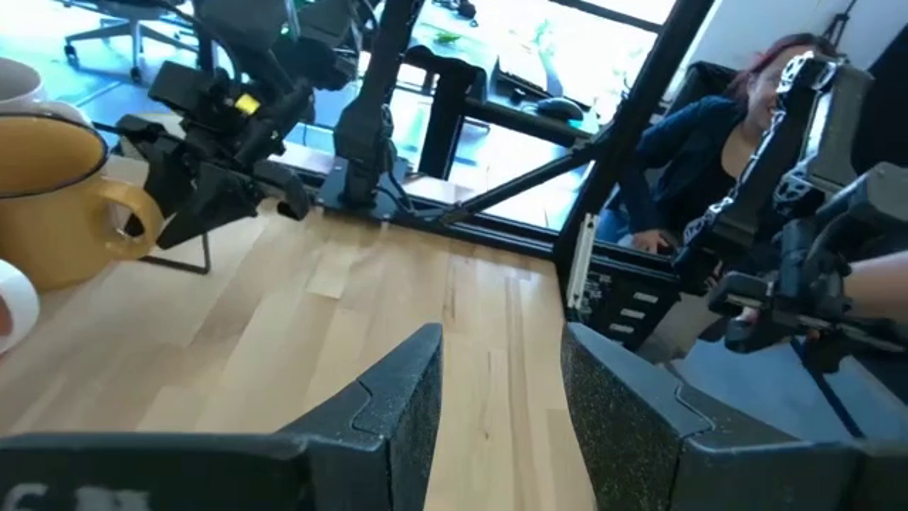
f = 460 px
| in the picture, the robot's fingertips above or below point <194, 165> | below |
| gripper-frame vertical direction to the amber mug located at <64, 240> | down |
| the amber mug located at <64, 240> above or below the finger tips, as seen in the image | above |
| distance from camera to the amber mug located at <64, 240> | 33.7cm |
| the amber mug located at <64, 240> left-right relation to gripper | left |
